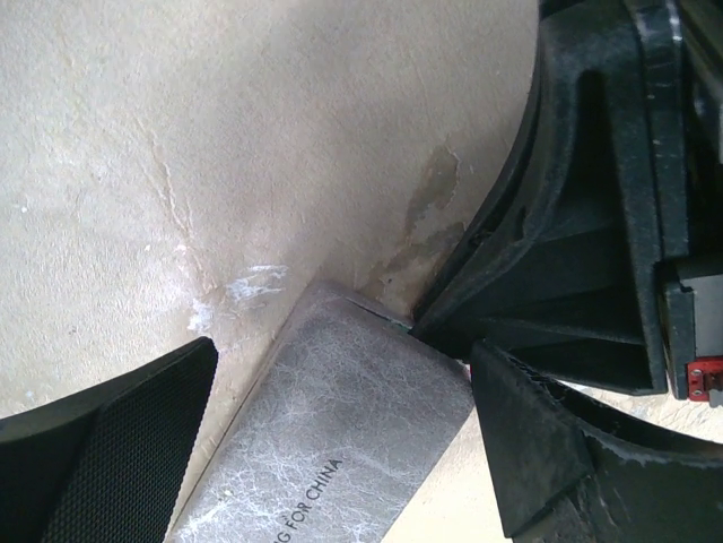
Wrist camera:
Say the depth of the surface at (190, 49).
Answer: 134 millimetres
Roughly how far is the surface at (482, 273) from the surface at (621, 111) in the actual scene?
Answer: 55 millimetres
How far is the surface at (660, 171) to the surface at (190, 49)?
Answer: 132 millimetres
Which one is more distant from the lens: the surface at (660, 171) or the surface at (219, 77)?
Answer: the surface at (219, 77)
